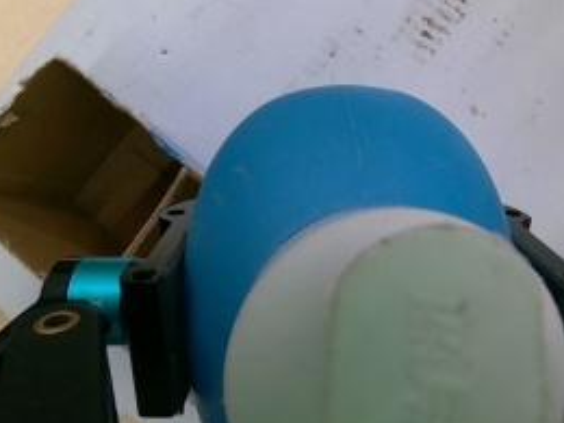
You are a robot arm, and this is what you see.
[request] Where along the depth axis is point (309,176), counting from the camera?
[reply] Somewhere near 8 cm.
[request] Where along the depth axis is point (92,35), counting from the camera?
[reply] Somewhere near 42 cm.
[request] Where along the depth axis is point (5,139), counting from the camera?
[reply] Somewhere near 28 cm.
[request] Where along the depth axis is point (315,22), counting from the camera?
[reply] Somewhere near 42 cm.
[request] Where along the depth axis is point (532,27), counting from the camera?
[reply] Somewhere near 42 cm.
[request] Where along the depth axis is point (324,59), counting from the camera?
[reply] Somewhere near 42 cm.
